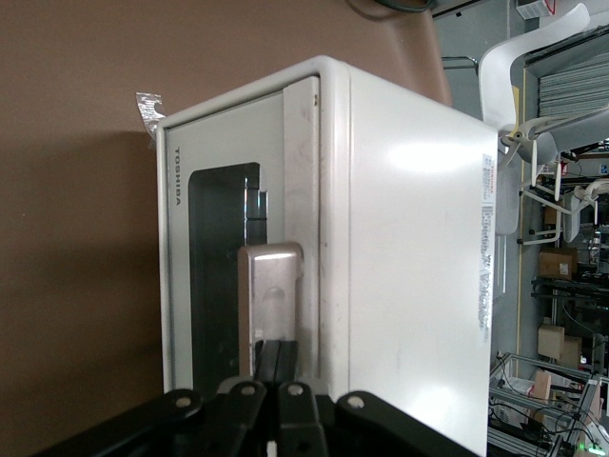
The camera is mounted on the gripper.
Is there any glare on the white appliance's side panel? Yes, bright reflected spots.
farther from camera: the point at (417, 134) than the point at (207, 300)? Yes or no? No.
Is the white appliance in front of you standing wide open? No, it's closed.
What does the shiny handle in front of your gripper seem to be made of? Metal or metallic plastic.
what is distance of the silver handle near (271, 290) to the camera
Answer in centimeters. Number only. 15.5
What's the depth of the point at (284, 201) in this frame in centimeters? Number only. 17.7
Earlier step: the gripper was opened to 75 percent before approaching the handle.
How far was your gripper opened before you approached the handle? It was opened to 75 percent.
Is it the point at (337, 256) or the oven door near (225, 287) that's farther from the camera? oven door near (225, 287)
